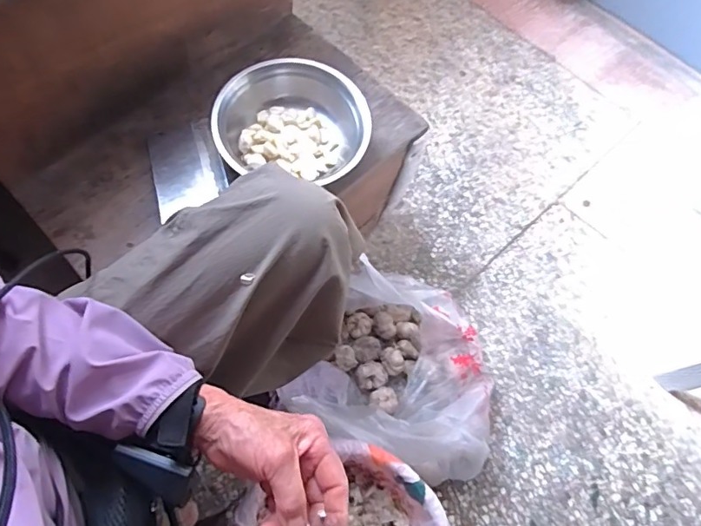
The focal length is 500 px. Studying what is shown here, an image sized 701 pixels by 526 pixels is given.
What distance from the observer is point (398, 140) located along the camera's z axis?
2.385 feet

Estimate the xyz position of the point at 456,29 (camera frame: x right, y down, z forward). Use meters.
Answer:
(0.244, -0.541, 1.201)

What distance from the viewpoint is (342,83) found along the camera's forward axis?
2.251ft

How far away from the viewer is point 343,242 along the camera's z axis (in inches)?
18.34

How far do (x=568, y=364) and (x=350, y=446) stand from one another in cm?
48.3

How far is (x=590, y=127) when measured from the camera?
3.744 feet

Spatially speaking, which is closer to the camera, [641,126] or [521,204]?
[521,204]

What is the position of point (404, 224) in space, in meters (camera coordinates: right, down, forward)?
(0.102, -0.074, 0.981)

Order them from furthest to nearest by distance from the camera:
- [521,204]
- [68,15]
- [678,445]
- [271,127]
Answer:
1. [521,204]
2. [678,445]
3. [271,127]
4. [68,15]

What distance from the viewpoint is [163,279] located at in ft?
1.351

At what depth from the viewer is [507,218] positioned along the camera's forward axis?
1021 mm

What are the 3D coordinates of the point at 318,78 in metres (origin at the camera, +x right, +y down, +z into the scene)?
(-0.044, -0.253, 0.690)

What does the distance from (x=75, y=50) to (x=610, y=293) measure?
94.9cm

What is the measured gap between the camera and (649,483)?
2.813 ft

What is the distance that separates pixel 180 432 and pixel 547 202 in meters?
0.885

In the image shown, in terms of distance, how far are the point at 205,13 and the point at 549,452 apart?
0.843 meters

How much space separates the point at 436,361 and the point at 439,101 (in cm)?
59.7

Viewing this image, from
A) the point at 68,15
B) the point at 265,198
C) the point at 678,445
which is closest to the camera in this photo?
the point at 265,198

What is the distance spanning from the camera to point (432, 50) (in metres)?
1.167

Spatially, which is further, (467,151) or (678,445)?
(467,151)

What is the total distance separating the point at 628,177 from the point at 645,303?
0.898ft

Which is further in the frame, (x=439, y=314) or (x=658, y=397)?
(x=658, y=397)

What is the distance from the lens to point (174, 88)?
720 millimetres
